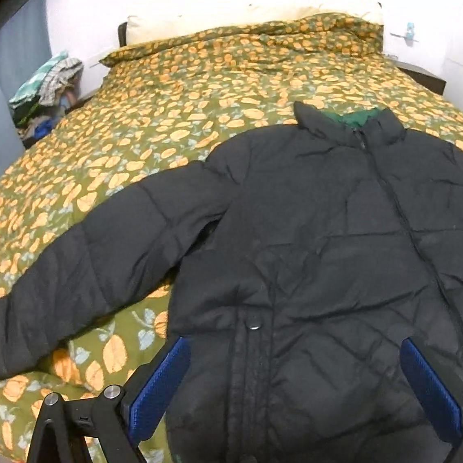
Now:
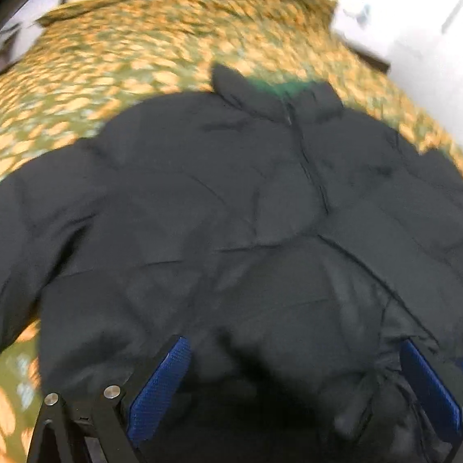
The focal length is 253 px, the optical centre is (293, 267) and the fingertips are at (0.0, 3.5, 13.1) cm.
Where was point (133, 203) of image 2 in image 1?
[253, 206]
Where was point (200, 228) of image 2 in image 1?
[306, 224]
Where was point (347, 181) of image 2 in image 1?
[414, 189]
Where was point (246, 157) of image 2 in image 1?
[334, 175]
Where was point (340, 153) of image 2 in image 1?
[406, 168]
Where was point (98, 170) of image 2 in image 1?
[222, 184]
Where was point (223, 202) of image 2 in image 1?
[321, 207]
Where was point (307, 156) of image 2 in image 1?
[380, 173]
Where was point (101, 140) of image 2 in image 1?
[213, 162]
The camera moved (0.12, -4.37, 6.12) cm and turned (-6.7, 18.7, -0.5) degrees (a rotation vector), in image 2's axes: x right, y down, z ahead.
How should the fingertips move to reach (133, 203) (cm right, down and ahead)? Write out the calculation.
In image 1: (253, 206)
Lens distortion: too large to triangulate
Estimated depth ~ 15.2 cm
Right of the camera ~ -11.5 cm
Down from the camera ~ -4.6 cm
From the fingertips = (right, down, depth) - fingertips = (-11.5, -4.6, 15.2) - (0.0, 3.5, 13.1) = (-11.5, -8.1, 2.1) cm
Between the fingers? no
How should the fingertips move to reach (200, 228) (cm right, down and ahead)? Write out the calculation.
In image 1: (306, 224)
Lens distortion: small
Without the rotation = (306, 224) rotated by (6.7, -18.7, 0.5) degrees = (221, 190)
Parallax in y = 190 - 228 = -38 px
Pixels from centre = 190 - 267 = -77 px
Depth = (focal length * move down - pixels from centre * move ahead) / parallax = (253 * (-4.37) - (-77) * 6.12) / (-38) = (-1105.61 - (-471.24)) / (-38) = -634.37 / (-38) = 16.7 cm
Right of the camera ~ -6.5 cm
Down from the camera ~ -2.7 cm
From the fingertips = (right, down, depth) - fingertips = (-6.5, -2.7, 16.7) - (0.0, 3.5, 13.1) = (-6.5, -6.2, 3.6) cm
Between the fingers? no
